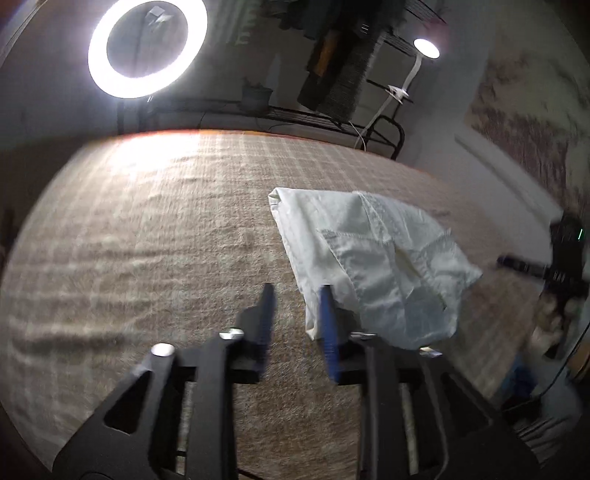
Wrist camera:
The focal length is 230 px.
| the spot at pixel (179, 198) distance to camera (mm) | 289 |
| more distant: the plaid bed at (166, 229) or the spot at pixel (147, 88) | spot at pixel (147, 88) |
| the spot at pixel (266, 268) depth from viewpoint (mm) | 246 |
